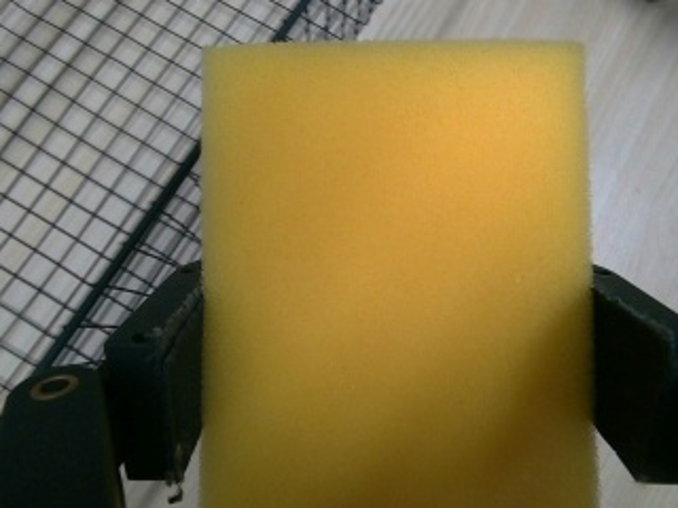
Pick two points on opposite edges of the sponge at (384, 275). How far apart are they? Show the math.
Real span ≈ 6.7 cm
Edge pixels: (204, 275), (590, 275)
Span in pixels = 590 - 204 = 386 px
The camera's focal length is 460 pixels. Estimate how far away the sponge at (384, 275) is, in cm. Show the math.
Distance = focal length × real span / span in pixels = 460 × 6.7 / 386 = 8.0 cm
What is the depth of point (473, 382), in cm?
7.6
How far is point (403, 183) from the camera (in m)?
0.076
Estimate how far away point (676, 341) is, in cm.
6.5
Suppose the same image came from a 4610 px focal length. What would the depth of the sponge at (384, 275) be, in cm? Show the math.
Distance = focal length × real span / span in pixels = 4610 × 6.7 / 386 = 80.0 cm
